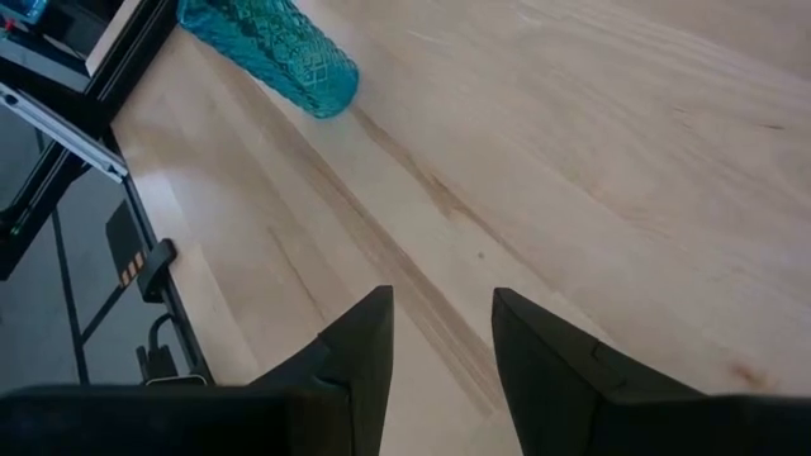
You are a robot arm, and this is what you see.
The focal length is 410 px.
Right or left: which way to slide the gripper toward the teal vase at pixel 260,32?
left
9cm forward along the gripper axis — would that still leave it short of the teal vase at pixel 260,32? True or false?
true
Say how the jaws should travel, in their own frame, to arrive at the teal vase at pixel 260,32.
left 10.0cm; up 8.2cm; forward 17.8cm
